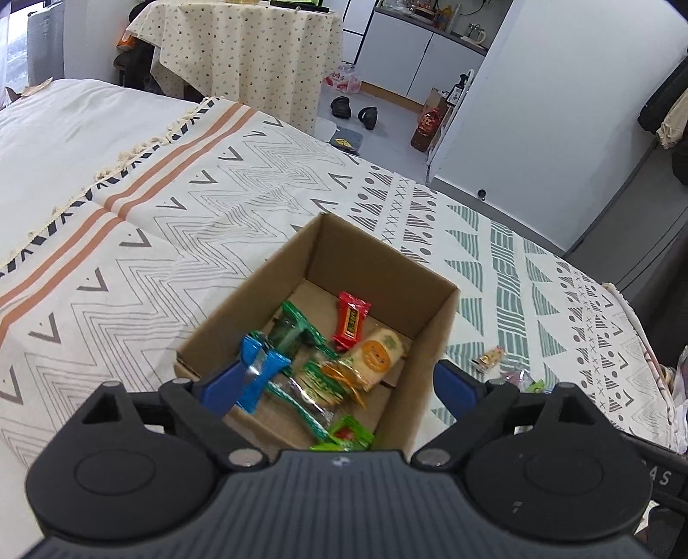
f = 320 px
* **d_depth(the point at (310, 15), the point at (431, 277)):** 0.27 meters.
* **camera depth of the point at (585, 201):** 1.27 meters.
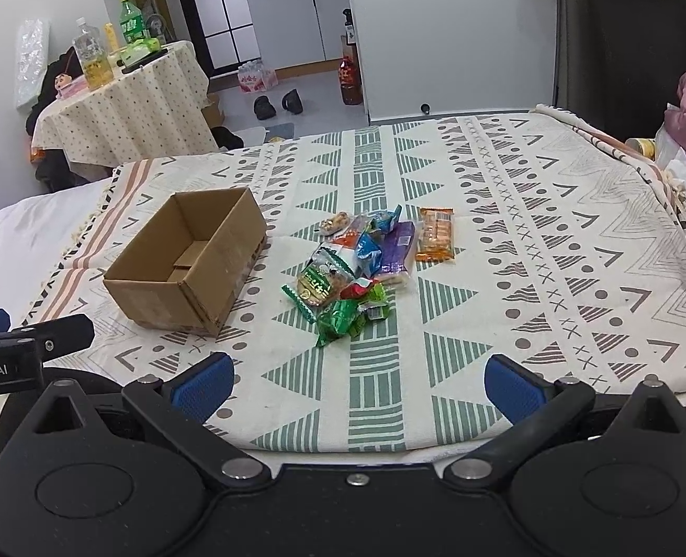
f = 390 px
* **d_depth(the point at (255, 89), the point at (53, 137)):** 1.64 meters.
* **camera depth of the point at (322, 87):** 2.36 meters.
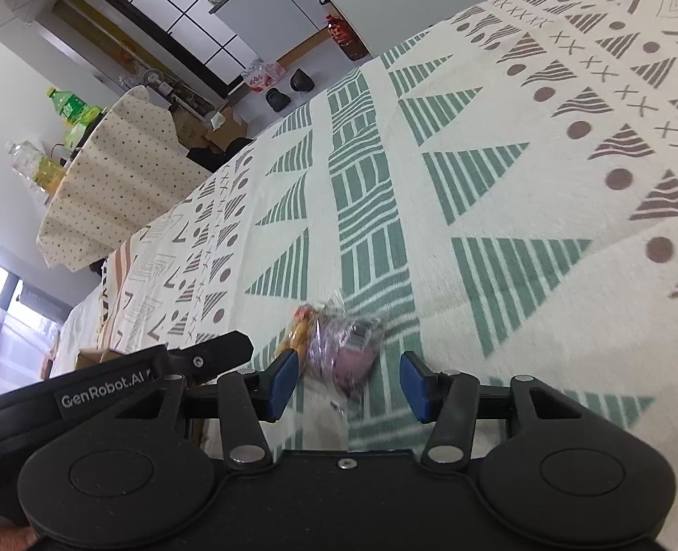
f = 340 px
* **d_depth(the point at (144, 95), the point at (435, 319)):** 0.60 meters.
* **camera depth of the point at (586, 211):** 0.14 meters.
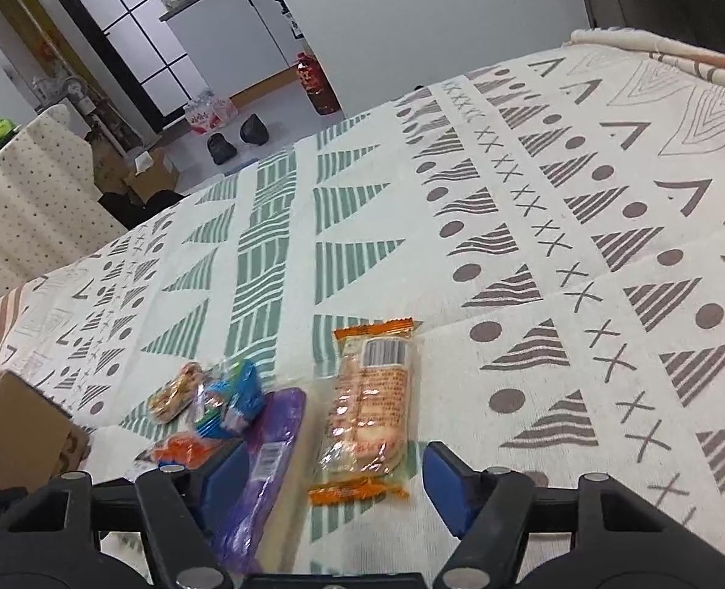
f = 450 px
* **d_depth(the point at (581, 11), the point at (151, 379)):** 0.82 meters.
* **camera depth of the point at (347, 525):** 0.19 meters.
